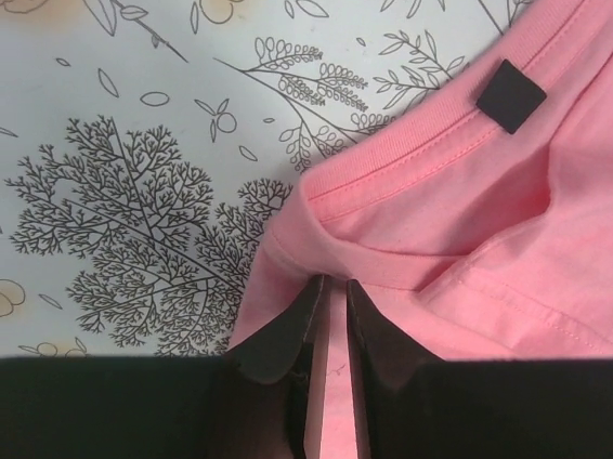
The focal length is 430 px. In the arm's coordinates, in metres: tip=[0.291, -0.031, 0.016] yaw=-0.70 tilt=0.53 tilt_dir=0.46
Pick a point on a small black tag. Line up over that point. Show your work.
Small black tag: at (511, 96)
Where the gripper would land: (330, 280)
Offset right in the image: about 0.057 m
Offset up in the image: about 0.064 m
Image right, in the arm's axes = (cos(yaw), sin(yaw)) = (cos(-0.70), sin(-0.70)) = (0.765, -0.644)
Image up, in the arm's axes = (-sin(yaw), cos(yaw)) = (0.644, 0.765)
Move = offset right * image right + offset up * image up = 0.057 * (0.765, -0.644) + 0.064 * (0.644, 0.765) = (0.085, 0.012) m
New position = tip + move = (0.291, -0.031) + (0.085, 0.012) = (0.376, -0.019) m
Length of the move = sqrt(0.085^2 + 0.012^2) = 0.086 m
Already lined up (within 0.02 m)? 0.086 >= 0.02, so no
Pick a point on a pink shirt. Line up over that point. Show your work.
Pink shirt: at (537, 243)
Where the gripper would land: (330, 280)
Offset right in the image: about 0.079 m
Offset up in the image: about 0.010 m
Image right, in the arm's axes = (cos(yaw), sin(yaw)) = (cos(-0.70), sin(-0.70)) = (0.765, -0.644)
Image up, in the arm's axes = (-sin(yaw), cos(yaw)) = (0.644, 0.765)
Move = offset right * image right + offset up * image up = 0.079 * (0.765, -0.644) + 0.010 * (0.644, 0.765) = (0.067, -0.043) m
New position = tip + move = (0.291, -0.031) + (0.067, -0.043) = (0.358, -0.074) m
Length of the move = sqrt(0.067^2 + (-0.043)^2) = 0.080 m
Already lined up (within 0.02 m)? 0.080 >= 0.02, so no
